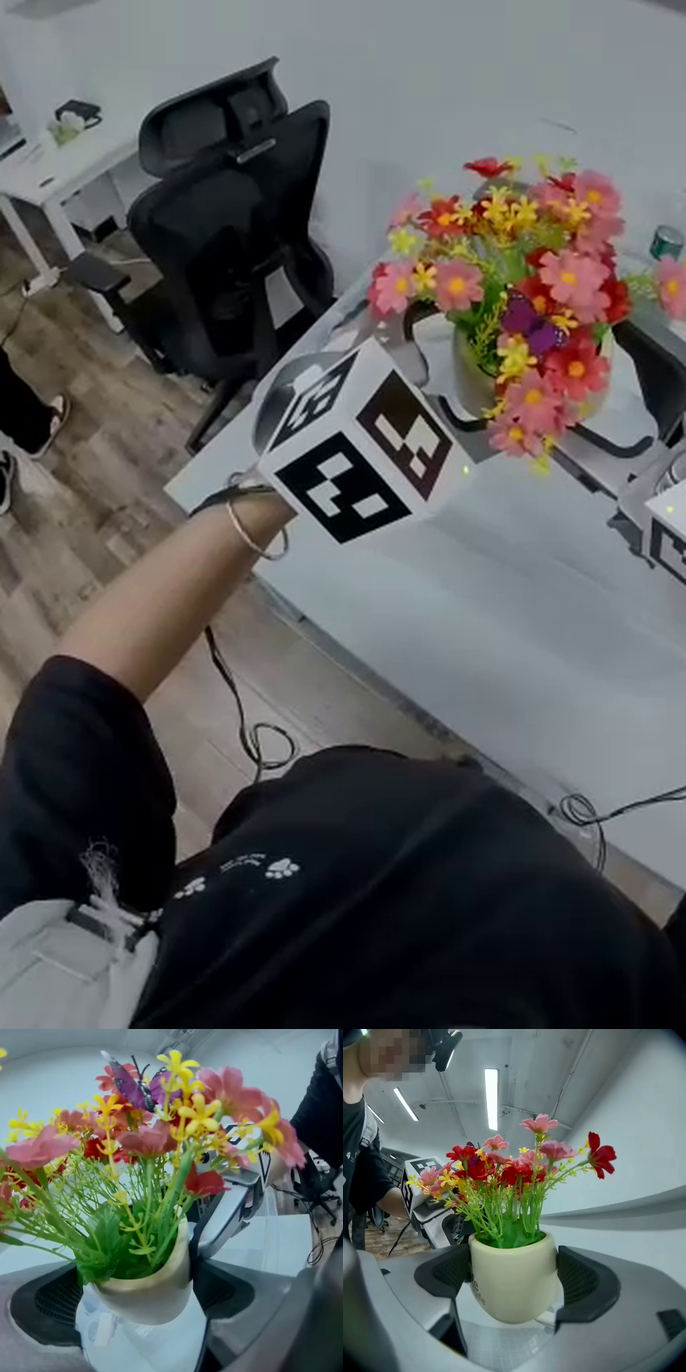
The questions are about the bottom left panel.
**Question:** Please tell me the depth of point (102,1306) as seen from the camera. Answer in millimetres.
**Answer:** 384

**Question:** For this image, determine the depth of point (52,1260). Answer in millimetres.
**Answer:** 491

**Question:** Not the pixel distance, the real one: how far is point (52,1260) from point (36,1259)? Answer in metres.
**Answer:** 0.120

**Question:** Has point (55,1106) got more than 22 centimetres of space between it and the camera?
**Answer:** yes

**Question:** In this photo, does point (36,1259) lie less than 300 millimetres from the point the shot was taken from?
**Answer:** no

